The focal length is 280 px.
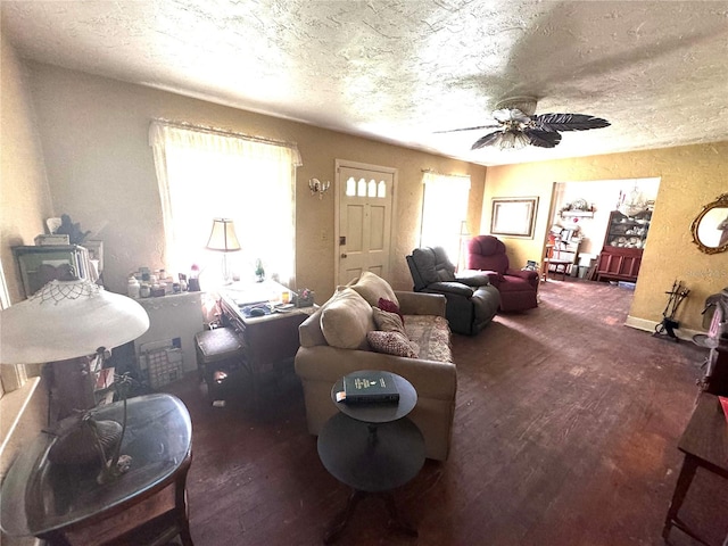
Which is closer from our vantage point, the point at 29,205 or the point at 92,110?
the point at 29,205

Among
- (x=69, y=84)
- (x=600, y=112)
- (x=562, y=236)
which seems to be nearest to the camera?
(x=69, y=84)

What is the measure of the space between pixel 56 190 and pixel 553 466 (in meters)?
3.75

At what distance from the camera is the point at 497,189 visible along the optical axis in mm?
5336

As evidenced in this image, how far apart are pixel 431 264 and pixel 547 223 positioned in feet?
8.12

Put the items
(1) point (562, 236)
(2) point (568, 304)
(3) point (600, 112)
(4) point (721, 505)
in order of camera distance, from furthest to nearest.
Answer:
(1) point (562, 236)
(2) point (568, 304)
(3) point (600, 112)
(4) point (721, 505)

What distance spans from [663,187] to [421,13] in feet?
13.9

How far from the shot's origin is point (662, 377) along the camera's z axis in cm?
269

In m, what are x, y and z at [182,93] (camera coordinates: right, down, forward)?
(-1.50, -1.48, 2.34)

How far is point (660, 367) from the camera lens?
9.38 ft

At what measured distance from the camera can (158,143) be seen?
90.1 inches

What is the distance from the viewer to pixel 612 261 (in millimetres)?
6586

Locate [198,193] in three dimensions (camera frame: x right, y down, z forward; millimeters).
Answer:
(-1492, -713, 2557)

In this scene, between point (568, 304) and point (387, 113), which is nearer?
point (387, 113)

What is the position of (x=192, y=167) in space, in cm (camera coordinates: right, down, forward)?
(-150, -92, 248)

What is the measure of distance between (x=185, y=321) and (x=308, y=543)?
1.90 meters

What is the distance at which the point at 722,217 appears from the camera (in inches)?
127

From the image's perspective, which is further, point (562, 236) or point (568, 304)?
point (562, 236)

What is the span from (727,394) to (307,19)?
3.48 meters

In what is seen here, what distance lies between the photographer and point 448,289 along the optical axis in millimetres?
3498

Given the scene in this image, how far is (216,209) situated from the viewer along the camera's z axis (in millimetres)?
2672

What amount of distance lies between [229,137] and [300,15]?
1.57 m

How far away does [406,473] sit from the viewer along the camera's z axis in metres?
1.23
